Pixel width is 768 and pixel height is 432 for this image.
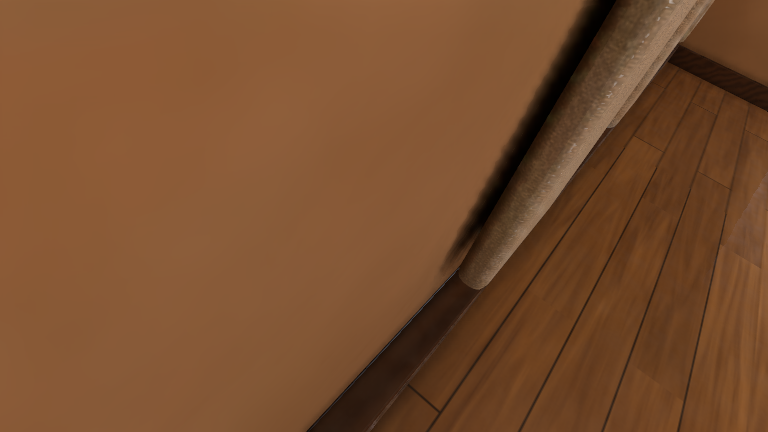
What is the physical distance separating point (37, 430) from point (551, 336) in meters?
0.913

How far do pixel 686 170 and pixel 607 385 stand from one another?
3.446ft

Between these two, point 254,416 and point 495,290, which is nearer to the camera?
point 254,416

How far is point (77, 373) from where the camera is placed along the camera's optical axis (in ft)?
0.506

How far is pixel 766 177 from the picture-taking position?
1.692 m

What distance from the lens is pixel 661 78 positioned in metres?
2.163

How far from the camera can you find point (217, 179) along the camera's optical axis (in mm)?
152

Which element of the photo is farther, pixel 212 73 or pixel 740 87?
pixel 740 87

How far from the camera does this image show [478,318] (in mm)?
911

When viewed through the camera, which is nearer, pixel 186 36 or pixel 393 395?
pixel 186 36

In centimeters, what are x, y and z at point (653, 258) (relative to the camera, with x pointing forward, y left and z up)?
(118.6, -70.4, -11.1)

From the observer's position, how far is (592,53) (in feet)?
1.437

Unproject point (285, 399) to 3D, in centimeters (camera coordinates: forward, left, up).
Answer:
(40.9, 8.9, -16.5)

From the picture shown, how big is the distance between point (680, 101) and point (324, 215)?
2288 millimetres

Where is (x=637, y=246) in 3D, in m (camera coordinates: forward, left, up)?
(1.204, -0.673, -0.081)

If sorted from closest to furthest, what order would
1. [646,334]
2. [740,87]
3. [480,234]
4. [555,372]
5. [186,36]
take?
[186,36], [480,234], [555,372], [646,334], [740,87]

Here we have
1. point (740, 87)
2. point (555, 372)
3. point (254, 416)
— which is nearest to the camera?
point (254, 416)

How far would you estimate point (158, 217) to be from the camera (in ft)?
0.461

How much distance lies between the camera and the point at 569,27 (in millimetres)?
425

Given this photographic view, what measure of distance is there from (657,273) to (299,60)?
1.246 meters

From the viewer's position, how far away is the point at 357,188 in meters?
0.252

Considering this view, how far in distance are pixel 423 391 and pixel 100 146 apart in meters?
0.748

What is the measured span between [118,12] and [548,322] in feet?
3.211
